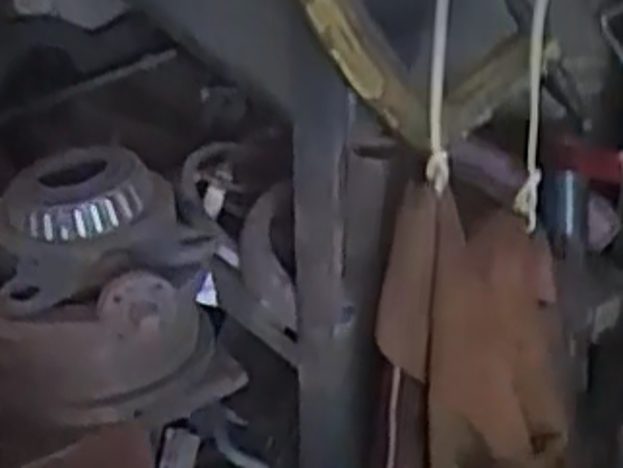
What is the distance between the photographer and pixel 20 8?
5.087 feet

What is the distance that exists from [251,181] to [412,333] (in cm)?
36.5

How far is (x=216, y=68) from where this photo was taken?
131.0cm

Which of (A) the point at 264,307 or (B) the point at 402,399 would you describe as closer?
(B) the point at 402,399

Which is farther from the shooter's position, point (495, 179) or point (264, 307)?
point (495, 179)

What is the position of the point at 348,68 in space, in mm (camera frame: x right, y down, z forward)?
(26, -116, 805)

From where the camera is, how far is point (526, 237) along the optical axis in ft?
2.690

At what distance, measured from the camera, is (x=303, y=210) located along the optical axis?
2.998 ft

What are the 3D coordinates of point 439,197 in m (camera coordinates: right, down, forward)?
(0.081, -0.023, 0.734)

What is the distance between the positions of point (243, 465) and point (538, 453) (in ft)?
2.048

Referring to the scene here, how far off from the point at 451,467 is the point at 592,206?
1.214 ft

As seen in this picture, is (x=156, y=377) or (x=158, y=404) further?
(x=158, y=404)

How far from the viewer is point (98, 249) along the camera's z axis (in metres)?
0.899

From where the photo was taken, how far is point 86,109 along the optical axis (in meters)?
1.418

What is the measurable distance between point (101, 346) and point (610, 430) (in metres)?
0.691

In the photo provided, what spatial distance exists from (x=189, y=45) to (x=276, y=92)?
8.47 inches

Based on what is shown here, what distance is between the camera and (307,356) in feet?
3.241

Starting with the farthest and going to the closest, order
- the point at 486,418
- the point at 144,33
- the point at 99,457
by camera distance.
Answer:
the point at 144,33, the point at 99,457, the point at 486,418

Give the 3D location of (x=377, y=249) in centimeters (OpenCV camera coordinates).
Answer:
(5.0, 1.2, 86.8)

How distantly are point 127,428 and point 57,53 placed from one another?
0.699 m

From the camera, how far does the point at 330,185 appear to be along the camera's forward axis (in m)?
0.878

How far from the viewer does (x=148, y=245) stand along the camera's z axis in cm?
93.7

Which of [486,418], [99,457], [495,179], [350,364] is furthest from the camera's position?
[495,179]
